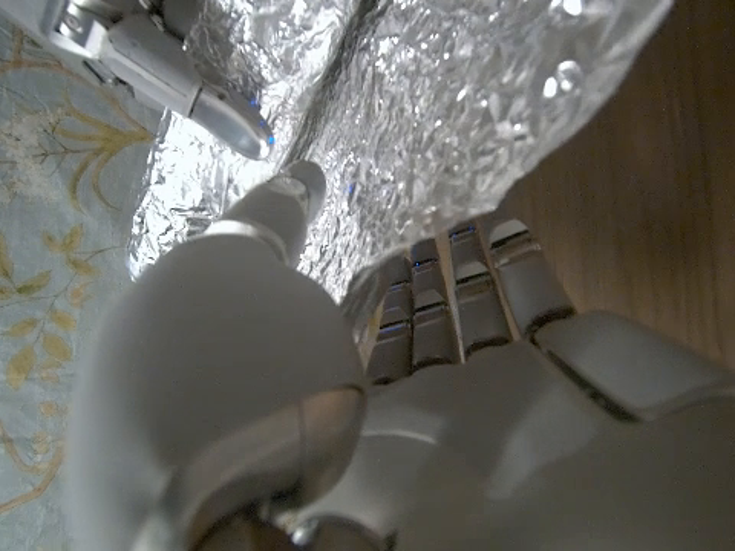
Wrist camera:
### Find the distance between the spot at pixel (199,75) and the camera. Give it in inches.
about 5.4 in

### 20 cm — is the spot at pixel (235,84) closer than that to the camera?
yes

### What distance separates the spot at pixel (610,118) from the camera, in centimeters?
about 17.6 cm

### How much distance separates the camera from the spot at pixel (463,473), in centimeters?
about 5.6 cm

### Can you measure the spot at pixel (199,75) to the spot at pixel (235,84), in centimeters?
about 1.4 cm

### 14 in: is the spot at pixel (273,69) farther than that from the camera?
no

